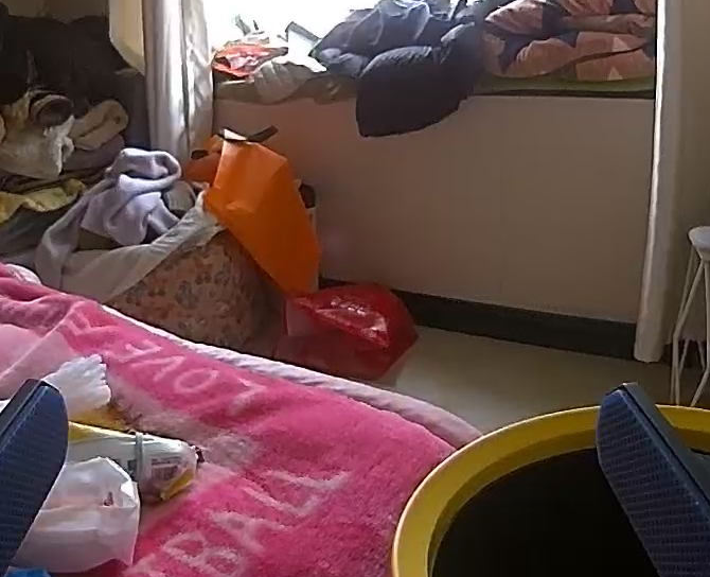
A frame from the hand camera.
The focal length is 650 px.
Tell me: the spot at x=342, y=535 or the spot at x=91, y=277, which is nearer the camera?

The spot at x=342, y=535.

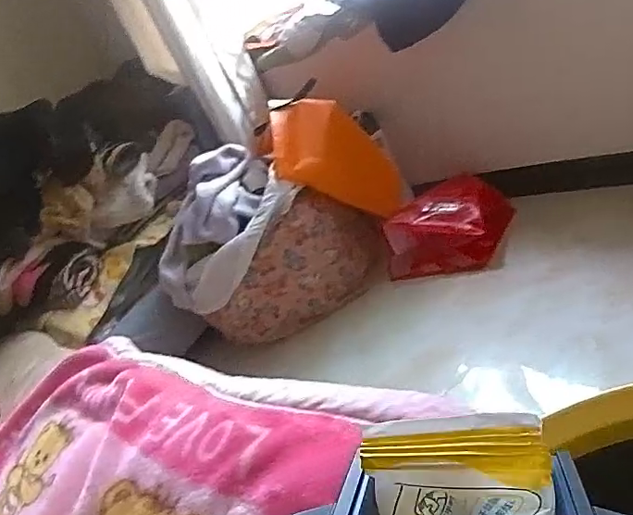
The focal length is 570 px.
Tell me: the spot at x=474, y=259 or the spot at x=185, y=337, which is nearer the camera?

The spot at x=474, y=259.

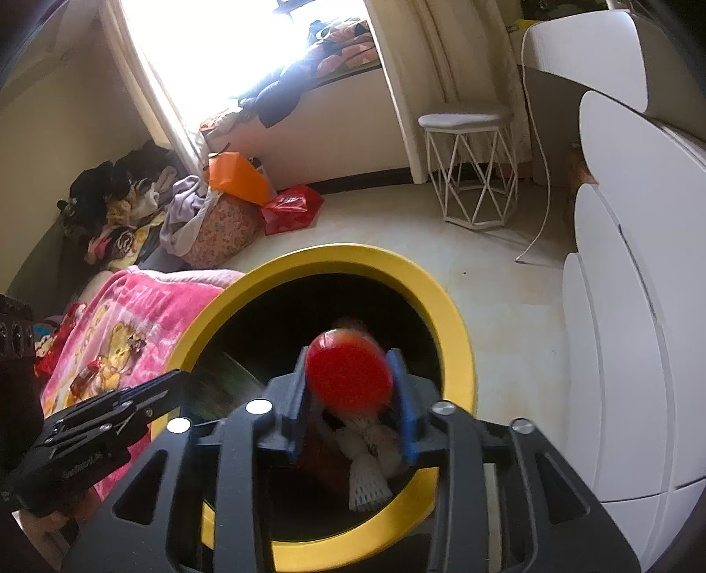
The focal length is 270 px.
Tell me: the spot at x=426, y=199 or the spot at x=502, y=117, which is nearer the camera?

The spot at x=502, y=117.

